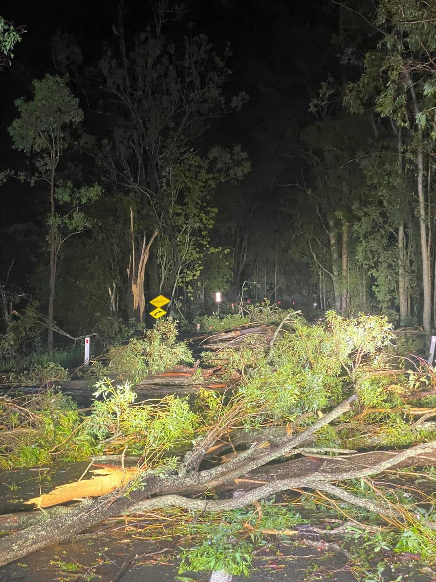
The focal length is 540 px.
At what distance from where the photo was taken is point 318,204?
38625mm

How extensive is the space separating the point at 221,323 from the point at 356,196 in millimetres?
13113

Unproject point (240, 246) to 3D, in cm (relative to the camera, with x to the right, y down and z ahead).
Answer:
(217, -421, 5188)

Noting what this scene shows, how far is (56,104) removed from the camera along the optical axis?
18.8m

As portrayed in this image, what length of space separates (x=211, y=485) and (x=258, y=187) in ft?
137

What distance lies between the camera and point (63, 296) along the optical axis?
30781 millimetres

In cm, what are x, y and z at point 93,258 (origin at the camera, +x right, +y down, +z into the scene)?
(-704, -183, 3067)

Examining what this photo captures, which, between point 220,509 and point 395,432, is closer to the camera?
point 220,509

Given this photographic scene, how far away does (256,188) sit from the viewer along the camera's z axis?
4591cm

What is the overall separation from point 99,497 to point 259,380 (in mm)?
2975

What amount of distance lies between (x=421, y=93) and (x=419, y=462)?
1670cm

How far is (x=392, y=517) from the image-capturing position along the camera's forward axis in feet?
15.5

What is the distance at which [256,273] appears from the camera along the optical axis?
69.1 m

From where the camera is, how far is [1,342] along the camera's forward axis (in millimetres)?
17047

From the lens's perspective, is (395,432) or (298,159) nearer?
(395,432)

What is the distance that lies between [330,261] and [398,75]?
32.1 meters

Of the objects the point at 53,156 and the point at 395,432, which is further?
the point at 53,156

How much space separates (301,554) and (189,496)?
1605 mm

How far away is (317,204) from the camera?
3834 centimetres

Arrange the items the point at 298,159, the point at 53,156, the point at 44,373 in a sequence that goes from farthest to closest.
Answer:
1. the point at 298,159
2. the point at 53,156
3. the point at 44,373

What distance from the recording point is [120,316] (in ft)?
103

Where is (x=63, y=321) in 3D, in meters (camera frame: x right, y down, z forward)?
(-9.10, 1.78, 32.16)

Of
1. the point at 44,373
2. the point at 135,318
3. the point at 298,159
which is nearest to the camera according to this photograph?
the point at 44,373
